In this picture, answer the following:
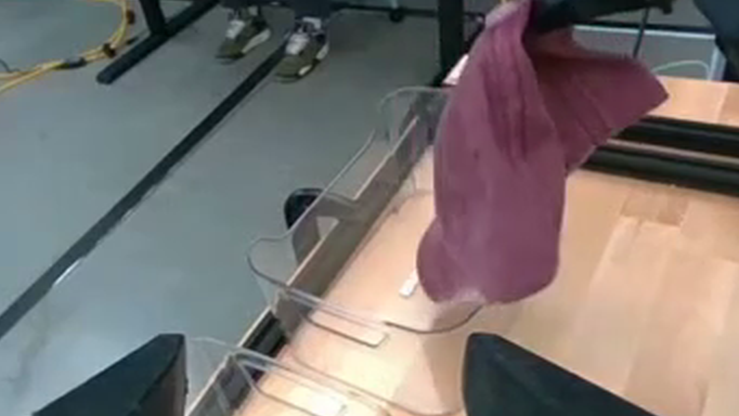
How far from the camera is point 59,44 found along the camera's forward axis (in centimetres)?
339.7

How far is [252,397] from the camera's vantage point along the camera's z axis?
1.732ft

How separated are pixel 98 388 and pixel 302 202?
1.948 feet

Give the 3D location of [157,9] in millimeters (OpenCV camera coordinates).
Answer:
(-1003, -933, 3240)

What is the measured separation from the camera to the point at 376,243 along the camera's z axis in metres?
0.651

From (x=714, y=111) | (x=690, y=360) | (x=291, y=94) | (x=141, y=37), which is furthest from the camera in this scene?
(x=141, y=37)

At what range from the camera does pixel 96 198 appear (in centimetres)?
231.8

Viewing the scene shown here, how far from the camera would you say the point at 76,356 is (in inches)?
68.98

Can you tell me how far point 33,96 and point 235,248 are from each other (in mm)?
1604

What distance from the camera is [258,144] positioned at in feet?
8.053

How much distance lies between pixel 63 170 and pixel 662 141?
2.270 m

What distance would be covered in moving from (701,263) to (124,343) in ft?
4.980

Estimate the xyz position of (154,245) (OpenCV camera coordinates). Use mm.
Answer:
(-659, 115, 2081)

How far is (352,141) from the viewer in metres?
2.400

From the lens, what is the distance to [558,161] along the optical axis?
1.273 ft

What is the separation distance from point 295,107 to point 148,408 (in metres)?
2.589

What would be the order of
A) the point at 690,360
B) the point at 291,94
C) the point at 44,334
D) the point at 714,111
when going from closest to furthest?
the point at 690,360 → the point at 714,111 → the point at 44,334 → the point at 291,94

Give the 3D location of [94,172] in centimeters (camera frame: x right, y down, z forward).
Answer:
(-100.1, -13.2, 244.6)

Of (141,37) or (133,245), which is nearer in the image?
(133,245)

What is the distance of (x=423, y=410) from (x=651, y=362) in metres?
0.164

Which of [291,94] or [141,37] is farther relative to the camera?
[141,37]

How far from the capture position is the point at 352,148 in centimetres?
237.7

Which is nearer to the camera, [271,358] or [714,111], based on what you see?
[271,358]
